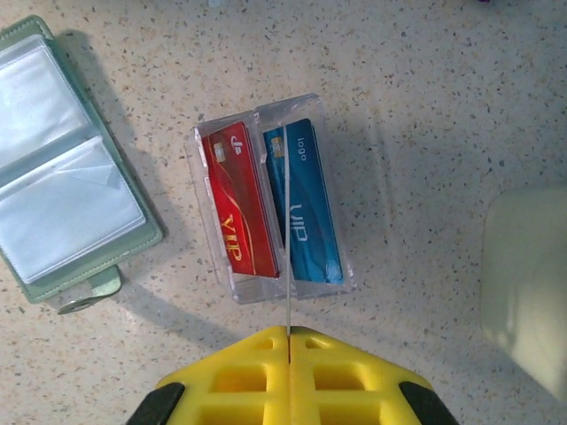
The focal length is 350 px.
> From the fingertips, how far forward (along the gripper axis) is the blue credit card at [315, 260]?
A: 14.6 cm
B: 23.6 cm
C: 38.2 cm
D: 9.0 cm
D: 9.0 cm
> From the fingertips, how far forward (along the gripper axis) is the card holder at [72, 205]?
A: 8.4 cm
B: 13.6 cm
B: 13.6 cm
> Identify whether the card holder at [72, 205] is left or right of the gripper in the image.
A: left
B: right
A: left
> Find the left/right offset of the blue credit card relative to the tips of the gripper.
1.5 cm to the right
